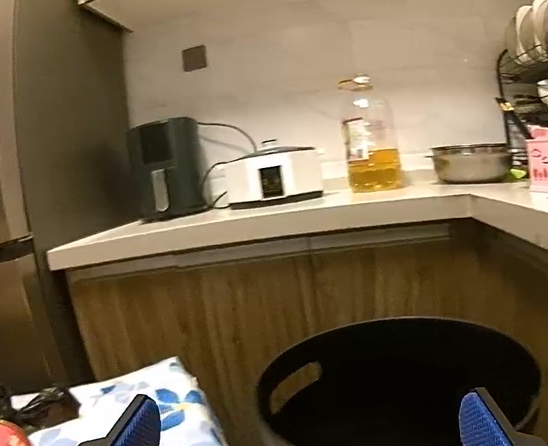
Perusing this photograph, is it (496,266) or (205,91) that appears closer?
(496,266)

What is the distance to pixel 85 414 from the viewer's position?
0.435m

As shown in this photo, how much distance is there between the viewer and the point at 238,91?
4.539 ft

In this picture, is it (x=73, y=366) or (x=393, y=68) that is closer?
(x=73, y=366)

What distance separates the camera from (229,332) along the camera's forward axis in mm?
894

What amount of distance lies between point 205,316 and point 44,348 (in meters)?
0.417

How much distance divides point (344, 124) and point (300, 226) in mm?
462

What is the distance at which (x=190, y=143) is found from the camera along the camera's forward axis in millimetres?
1255

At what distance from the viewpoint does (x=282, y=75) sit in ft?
4.453

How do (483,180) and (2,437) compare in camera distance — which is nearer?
(2,437)

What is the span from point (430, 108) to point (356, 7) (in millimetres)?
441

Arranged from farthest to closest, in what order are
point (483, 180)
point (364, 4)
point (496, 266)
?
1. point (364, 4)
2. point (483, 180)
3. point (496, 266)

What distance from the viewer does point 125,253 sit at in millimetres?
891

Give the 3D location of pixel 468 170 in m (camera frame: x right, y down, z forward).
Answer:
(0.545, -0.165, 1.071)

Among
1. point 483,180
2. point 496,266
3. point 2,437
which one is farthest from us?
point 483,180

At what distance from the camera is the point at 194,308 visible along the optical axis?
899 mm

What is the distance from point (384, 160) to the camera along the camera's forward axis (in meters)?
1.120

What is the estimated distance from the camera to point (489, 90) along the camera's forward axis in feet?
4.104

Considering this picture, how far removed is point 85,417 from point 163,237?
0.488 meters

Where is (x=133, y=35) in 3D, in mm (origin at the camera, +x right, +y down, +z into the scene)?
(-547, -738, 1410)

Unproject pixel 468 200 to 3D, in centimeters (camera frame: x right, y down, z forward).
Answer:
(38.4, -5.4, 75.8)

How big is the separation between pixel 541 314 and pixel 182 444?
519mm

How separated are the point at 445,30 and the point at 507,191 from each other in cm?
81.5
